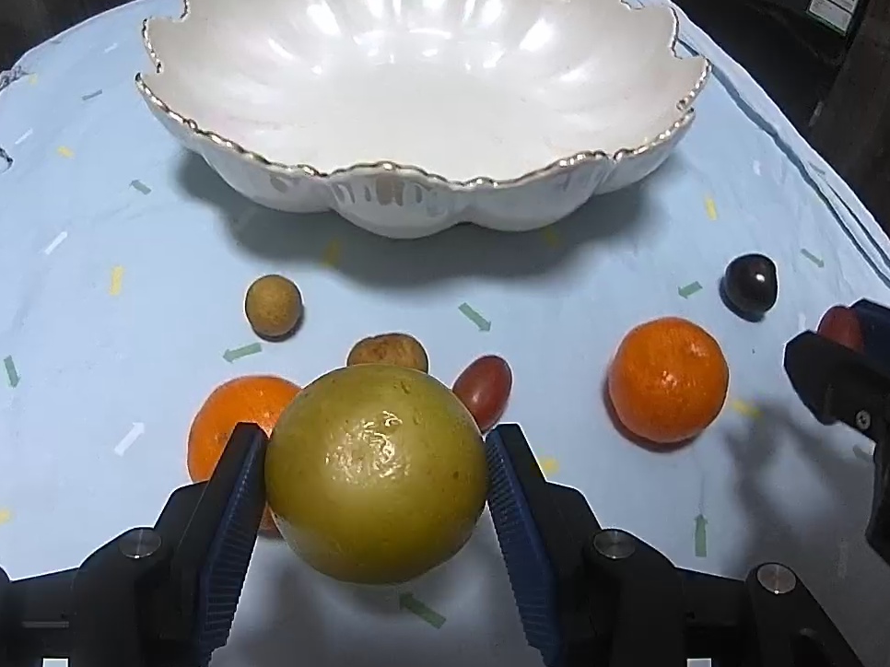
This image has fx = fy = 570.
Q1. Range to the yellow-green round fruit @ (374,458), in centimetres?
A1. Around 9.7 centimetres.

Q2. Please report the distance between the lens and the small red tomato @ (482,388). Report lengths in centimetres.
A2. Around 18.5 centimetres.

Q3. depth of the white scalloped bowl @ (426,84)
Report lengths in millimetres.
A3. Around 317 millimetres.

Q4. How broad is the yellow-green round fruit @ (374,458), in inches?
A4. Around 1.7 inches.

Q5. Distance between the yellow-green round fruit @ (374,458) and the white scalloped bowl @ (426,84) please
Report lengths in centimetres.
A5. Around 27.0 centimetres.

